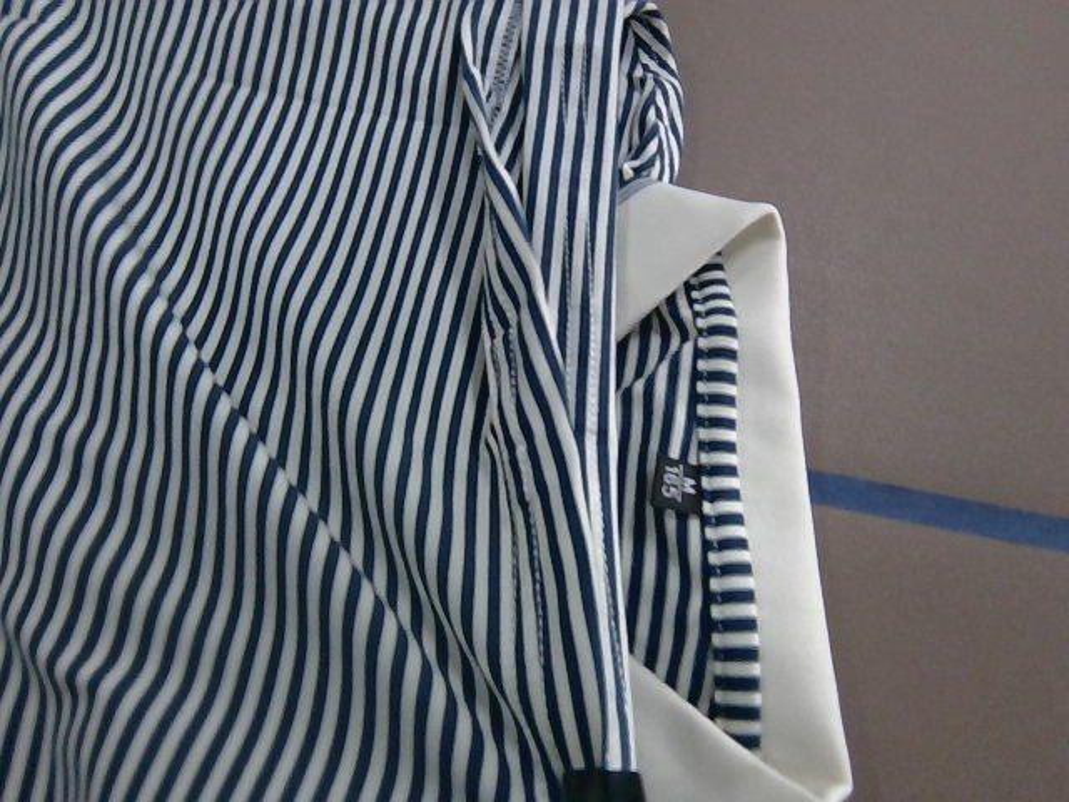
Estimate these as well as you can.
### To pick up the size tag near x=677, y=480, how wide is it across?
1.3 centimetres.

